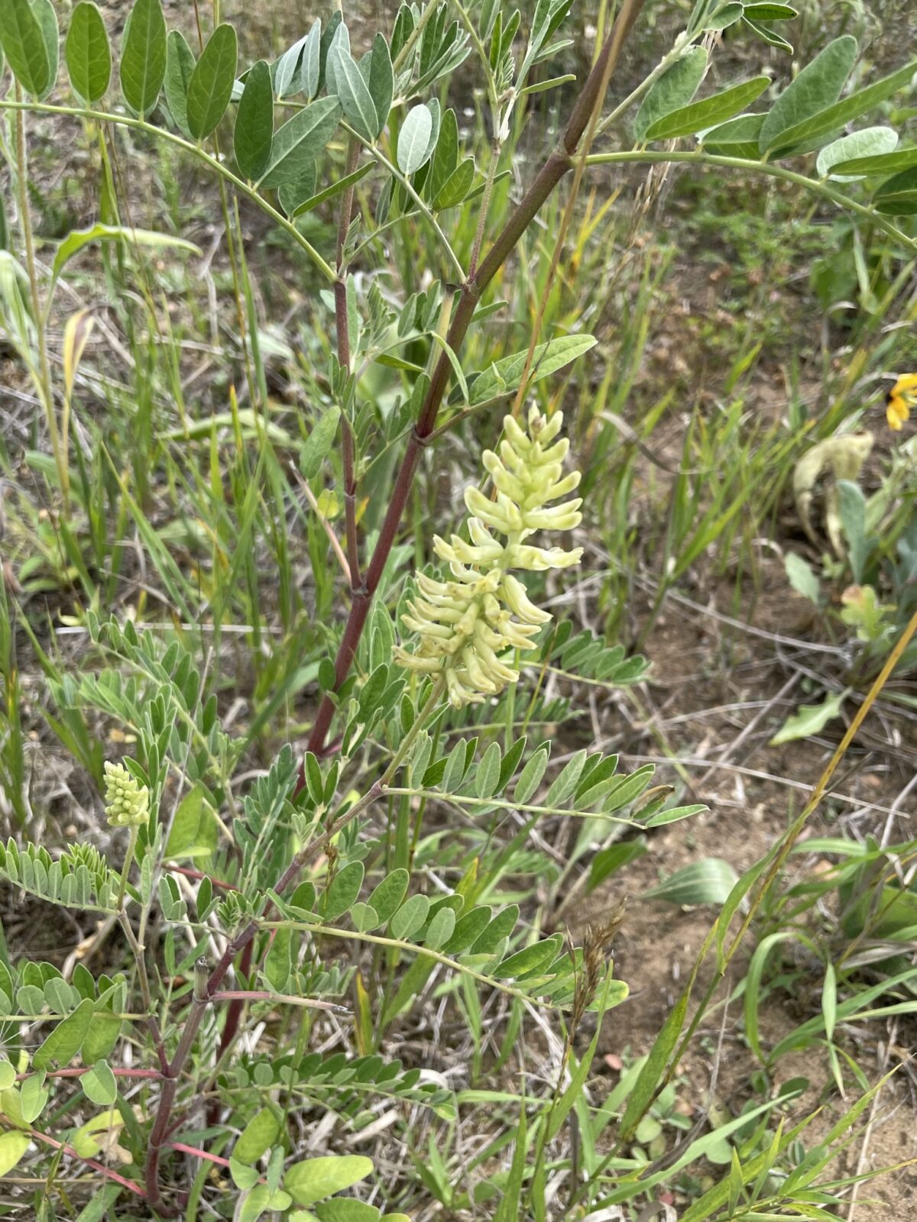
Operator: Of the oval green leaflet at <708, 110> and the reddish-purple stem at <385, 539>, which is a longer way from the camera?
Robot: reddish-purple stem
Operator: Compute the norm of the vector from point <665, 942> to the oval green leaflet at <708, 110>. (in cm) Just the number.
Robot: 34.8
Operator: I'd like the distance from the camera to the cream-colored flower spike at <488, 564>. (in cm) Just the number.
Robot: 30.9
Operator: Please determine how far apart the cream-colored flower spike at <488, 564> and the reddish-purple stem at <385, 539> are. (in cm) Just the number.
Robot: 8.9
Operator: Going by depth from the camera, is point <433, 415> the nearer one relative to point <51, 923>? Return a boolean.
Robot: True
